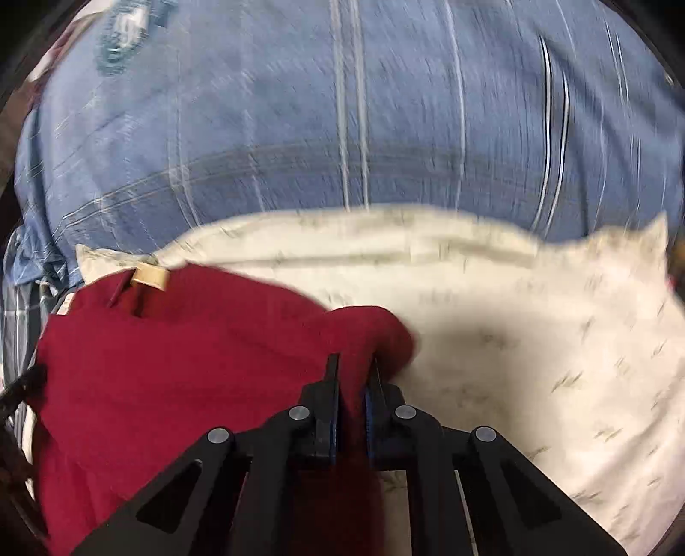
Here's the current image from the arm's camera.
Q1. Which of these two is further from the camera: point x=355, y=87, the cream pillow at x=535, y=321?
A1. Point x=355, y=87

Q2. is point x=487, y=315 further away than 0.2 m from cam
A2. Nope

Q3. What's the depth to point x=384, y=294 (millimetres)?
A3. 168 mm

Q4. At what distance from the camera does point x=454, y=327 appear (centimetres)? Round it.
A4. 15 cm

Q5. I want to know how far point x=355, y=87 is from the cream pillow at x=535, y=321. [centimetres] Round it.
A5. 21 cm

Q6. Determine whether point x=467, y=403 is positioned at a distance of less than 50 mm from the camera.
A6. Nope

